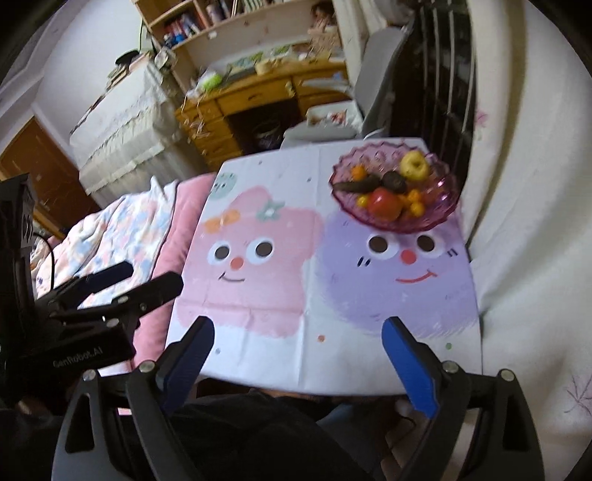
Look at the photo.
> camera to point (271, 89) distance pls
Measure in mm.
1141 millimetres
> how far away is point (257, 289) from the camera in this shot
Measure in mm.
462 millimetres
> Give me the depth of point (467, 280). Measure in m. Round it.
0.35 metres
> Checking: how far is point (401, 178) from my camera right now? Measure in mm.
439 millimetres
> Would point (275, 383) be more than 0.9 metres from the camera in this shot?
no
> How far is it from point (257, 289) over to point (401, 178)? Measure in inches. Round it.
15 inches
